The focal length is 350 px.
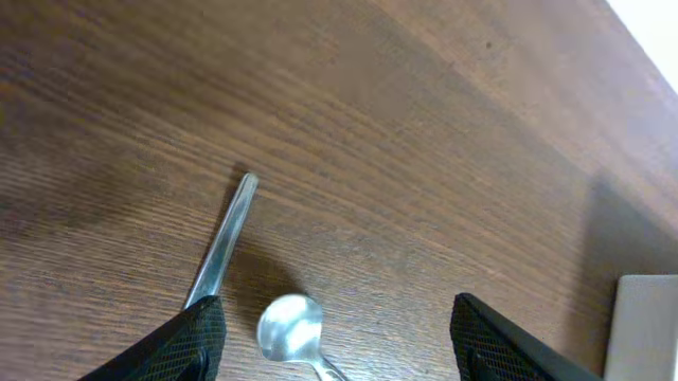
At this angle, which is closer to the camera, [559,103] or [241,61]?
[241,61]

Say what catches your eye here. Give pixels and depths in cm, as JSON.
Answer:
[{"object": "steel handle", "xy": [226, 242], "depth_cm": 13.0}, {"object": "spoon bowl", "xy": [291, 328], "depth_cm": 13.8}]

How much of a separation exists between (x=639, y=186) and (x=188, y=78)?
1.228ft

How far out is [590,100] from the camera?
265 millimetres

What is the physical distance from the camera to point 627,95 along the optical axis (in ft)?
0.97

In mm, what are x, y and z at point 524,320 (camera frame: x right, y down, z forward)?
(121, 84, 223)

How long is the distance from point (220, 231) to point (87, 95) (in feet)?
0.20

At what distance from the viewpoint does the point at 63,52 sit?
10.7 cm

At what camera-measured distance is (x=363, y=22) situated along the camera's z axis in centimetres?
16.3

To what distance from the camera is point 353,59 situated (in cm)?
16.0

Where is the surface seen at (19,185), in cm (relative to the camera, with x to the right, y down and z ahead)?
(-9.6, -0.2, 10.2)

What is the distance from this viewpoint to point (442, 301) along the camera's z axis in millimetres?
186

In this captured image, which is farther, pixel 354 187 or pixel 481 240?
pixel 481 240

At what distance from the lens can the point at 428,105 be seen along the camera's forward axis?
7.17 inches

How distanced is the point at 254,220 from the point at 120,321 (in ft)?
0.18

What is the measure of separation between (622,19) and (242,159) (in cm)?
35.4

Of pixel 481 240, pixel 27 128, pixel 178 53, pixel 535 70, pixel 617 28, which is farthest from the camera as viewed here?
pixel 617 28

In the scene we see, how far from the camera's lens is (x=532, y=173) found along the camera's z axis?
0.23 meters
